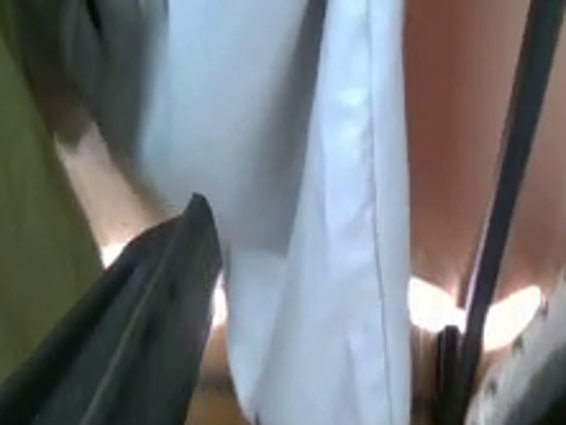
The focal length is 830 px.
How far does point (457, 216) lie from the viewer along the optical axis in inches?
38.23

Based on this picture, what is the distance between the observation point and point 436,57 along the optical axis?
80.4 cm

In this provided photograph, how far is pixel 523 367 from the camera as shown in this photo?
620mm

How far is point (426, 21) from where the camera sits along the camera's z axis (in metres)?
0.78

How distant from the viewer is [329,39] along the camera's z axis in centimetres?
34.9

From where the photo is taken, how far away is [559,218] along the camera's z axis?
953 millimetres

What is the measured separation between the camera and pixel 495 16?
746 millimetres
